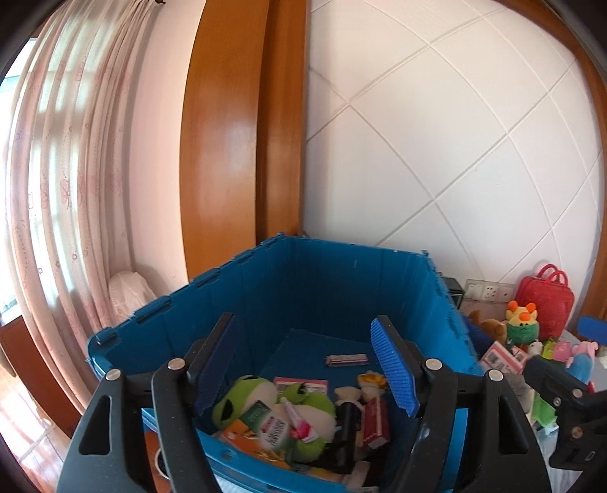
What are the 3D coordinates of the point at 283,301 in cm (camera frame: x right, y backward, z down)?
(-5.2, -61.5, 11.9)

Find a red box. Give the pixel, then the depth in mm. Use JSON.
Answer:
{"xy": [374, 421], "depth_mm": 311}

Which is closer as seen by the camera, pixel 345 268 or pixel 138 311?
pixel 138 311

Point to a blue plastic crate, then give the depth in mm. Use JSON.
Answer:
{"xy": [334, 281], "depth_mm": 613}

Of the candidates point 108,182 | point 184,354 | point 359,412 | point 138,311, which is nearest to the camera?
point 138,311

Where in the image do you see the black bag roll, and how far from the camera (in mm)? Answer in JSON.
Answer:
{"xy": [347, 425], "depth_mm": 306}

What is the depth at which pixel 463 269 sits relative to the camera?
0.66 meters

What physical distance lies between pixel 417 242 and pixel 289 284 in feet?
1.38

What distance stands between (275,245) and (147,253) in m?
0.87

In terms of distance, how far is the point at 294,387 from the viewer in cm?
33.9

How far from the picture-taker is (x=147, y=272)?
1.06m

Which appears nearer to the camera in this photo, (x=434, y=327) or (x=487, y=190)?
(x=434, y=327)

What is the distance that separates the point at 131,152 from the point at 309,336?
1203mm

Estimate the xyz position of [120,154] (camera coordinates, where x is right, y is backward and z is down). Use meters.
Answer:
(-0.893, -0.802, -0.504)

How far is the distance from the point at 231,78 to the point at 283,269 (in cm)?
58.9

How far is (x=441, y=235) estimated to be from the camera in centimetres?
65.2

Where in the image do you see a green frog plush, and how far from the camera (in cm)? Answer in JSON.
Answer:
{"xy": [243, 394], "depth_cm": 30.8}

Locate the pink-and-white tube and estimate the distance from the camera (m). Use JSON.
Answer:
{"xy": [300, 421], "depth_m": 0.282}

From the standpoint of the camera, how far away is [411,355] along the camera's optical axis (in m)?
0.08

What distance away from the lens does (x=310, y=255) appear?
62.0 centimetres

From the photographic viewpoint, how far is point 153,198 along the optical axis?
0.91m

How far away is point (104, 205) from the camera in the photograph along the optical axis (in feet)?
2.60
